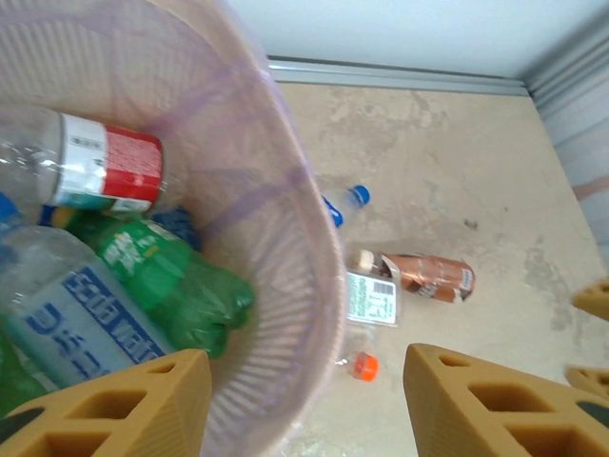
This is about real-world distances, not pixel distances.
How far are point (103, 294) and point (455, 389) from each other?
198 mm

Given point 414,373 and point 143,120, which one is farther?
point 143,120

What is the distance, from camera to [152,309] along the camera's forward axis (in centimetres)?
23.6

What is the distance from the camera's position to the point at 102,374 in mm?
193

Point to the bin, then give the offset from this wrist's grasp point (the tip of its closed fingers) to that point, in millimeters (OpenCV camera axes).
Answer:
[319,239], offset (8, -28, 83)

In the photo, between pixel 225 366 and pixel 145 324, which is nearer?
pixel 145 324

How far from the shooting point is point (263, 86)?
0.18 meters

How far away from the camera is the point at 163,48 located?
214 mm

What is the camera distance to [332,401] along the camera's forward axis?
1.466 ft

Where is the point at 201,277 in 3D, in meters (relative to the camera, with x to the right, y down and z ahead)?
(-0.065, 0.034, 0.244)

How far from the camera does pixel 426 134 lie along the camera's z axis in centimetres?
66.1

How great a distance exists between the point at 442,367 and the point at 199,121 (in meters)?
0.21

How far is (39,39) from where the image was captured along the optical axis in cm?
20.1

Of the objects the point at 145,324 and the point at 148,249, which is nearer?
the point at 145,324

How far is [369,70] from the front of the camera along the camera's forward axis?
66.6 centimetres

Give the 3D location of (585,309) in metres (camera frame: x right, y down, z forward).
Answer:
(0.279, 0.082, 0.359)

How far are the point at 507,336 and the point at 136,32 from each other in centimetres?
62.5

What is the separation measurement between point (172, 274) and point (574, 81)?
947mm
